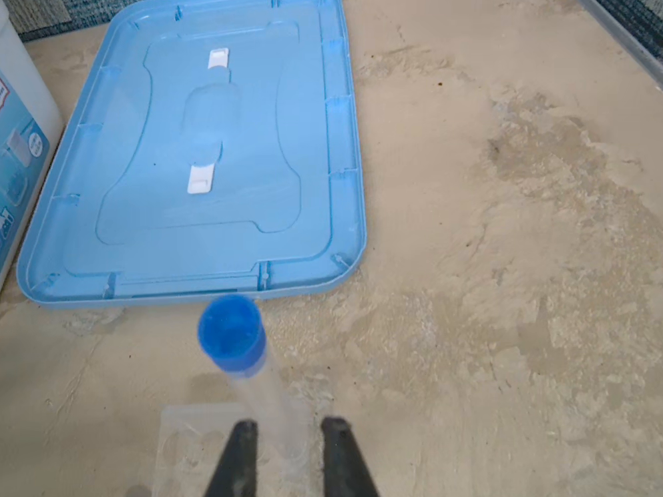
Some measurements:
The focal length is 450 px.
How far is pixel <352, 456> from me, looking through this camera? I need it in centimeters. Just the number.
8.8
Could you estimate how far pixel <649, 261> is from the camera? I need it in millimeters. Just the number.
296
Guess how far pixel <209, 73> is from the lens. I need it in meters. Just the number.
0.399
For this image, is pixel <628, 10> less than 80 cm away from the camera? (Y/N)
Y
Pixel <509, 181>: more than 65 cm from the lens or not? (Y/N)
N
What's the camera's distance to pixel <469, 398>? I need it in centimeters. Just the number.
26.4
